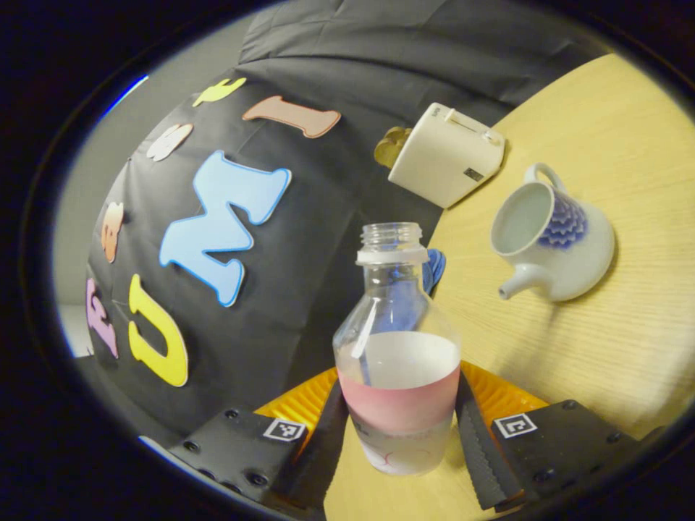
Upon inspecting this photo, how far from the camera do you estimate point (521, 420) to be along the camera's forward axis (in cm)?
4.7

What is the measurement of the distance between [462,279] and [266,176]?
0.53 metres

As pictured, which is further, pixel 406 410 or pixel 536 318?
pixel 536 318

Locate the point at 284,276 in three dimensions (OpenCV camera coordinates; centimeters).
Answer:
(-14.6, 4.0, 52.3)

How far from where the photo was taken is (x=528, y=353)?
128mm

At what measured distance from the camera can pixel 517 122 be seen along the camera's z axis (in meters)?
0.28

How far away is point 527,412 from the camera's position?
0.163 feet

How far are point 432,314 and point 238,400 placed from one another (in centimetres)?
67.3

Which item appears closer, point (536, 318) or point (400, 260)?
point (400, 260)

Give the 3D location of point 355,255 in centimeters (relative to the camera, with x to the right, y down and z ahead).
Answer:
(1.9, -1.2, 53.4)

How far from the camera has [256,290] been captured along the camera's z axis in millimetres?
518

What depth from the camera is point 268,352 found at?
0.51 m

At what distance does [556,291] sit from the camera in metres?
0.10

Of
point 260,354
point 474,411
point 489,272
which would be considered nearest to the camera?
point 474,411

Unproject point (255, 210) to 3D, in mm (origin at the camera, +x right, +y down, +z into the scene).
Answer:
(-230, -135, 526)

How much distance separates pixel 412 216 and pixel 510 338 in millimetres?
445

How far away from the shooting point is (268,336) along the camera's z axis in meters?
0.51

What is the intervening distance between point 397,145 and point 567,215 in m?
0.39

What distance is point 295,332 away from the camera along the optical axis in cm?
51.2

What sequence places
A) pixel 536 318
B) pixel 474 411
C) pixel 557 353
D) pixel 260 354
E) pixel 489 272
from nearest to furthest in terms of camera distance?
pixel 474 411 → pixel 557 353 → pixel 536 318 → pixel 489 272 → pixel 260 354

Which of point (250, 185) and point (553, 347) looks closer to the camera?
point (553, 347)

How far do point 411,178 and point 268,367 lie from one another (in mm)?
601

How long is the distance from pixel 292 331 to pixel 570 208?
0.55 metres
